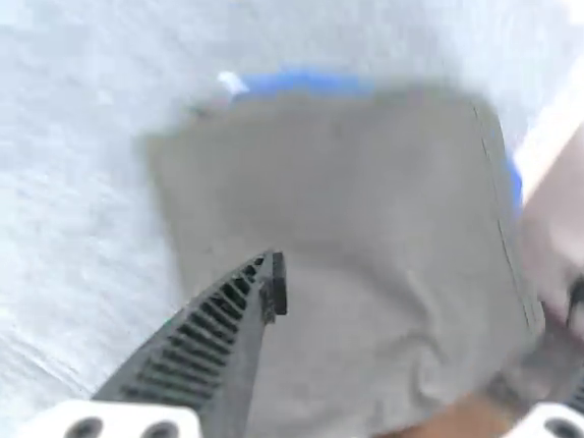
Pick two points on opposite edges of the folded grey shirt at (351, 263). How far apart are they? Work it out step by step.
Physical size ~ 22.1 cm
Opposite edges: (310, 91), (392, 428)
Size in the image = sqrt((392 - 310)**2 + (428 - 91)**2) = 347 px
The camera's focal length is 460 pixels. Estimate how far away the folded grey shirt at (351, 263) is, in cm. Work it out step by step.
Depth = focal length * physical size / size in the image = 460 * 22.1 / 347 = 29.3 cm
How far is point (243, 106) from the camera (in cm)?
29.9
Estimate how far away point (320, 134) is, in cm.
30.9
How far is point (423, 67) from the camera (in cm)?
31.5
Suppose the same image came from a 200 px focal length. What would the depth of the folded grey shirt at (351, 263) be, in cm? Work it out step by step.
Depth = focal length * physical size / size in the image = 200 * 22.1 / 347 = 12.7 cm
